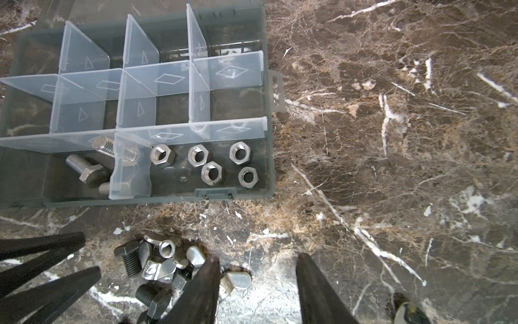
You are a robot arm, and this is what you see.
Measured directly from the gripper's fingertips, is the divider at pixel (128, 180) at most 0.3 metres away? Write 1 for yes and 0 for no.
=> 1
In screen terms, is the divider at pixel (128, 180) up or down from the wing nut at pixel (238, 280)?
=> up
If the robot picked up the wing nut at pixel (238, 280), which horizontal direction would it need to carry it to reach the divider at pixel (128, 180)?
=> left
